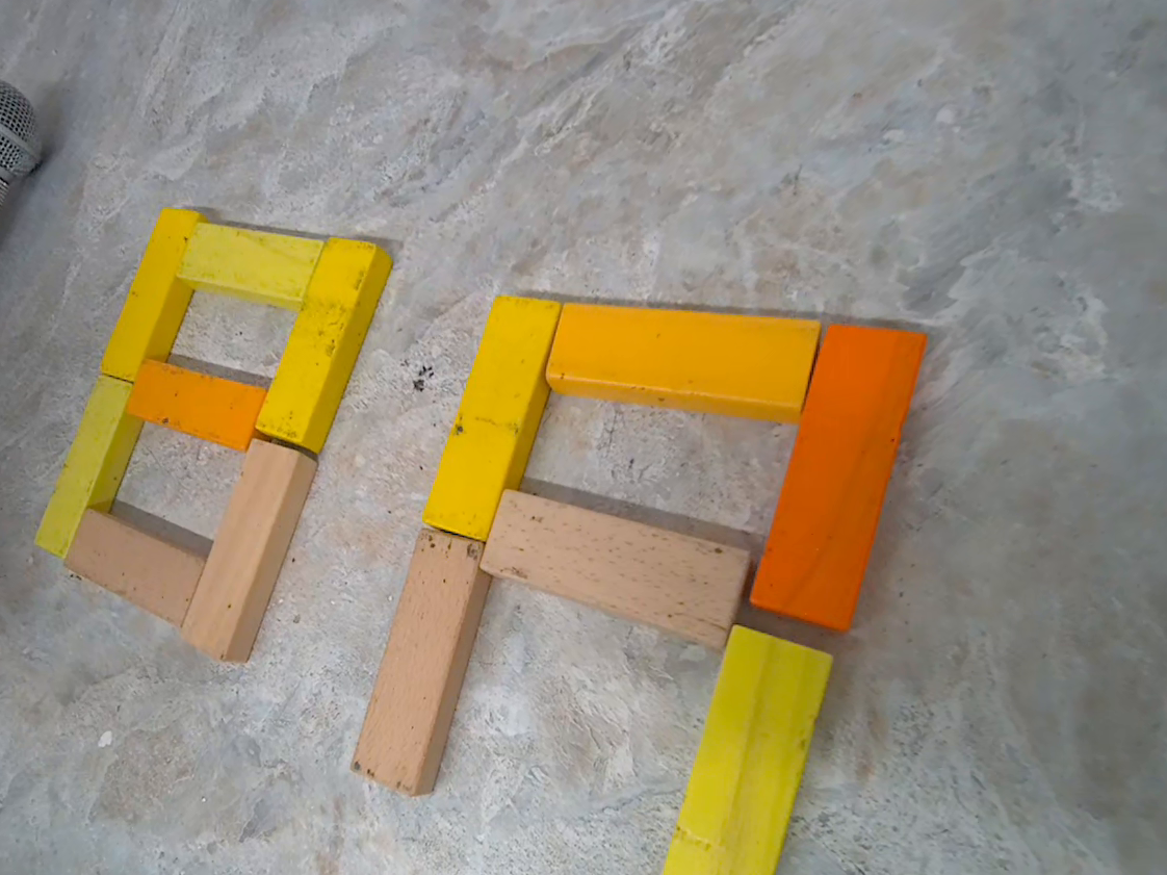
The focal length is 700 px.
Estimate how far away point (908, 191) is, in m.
0.24
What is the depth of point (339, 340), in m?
0.31
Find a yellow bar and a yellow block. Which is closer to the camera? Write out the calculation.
Yellow bar: pixel (675, 359), depth ≈ 24.9 cm
Yellow block: pixel (745, 779), depth ≈ 21.1 cm
Depths: 21.1 < 24.9
Answer: yellow block
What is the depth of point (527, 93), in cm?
32.2
